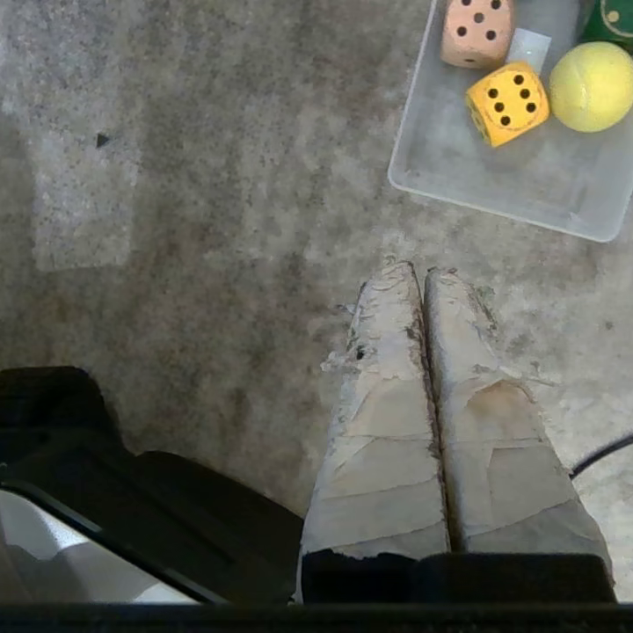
<question>Jaw opening for the yellow die seen at (507, 102)? (in inches)</question>
<answer>2.2 in.</answer>
